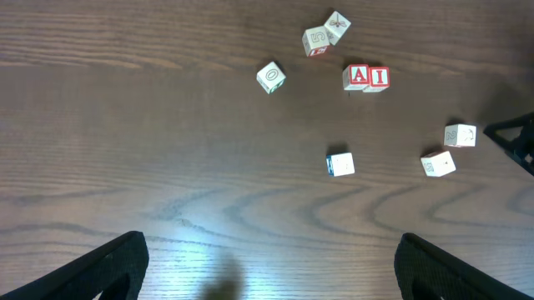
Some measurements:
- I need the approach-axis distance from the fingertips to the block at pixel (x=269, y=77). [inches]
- 12.6 in
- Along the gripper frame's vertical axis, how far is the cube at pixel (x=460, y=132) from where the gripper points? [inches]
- down by 3.2 in
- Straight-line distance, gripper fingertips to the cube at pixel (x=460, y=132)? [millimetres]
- 427 mm
